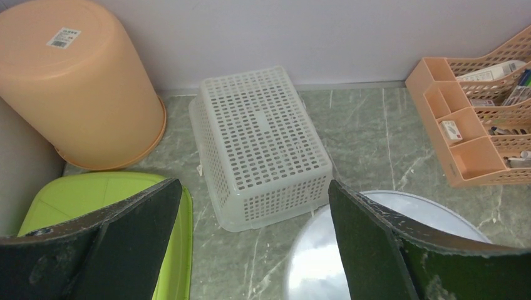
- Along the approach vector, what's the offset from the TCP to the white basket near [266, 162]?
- ~21.6 cm.
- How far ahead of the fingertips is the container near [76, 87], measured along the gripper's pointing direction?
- ~24.2 cm.
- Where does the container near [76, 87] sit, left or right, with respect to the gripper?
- Left.
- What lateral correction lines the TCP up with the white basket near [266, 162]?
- Right by 0.7 cm.
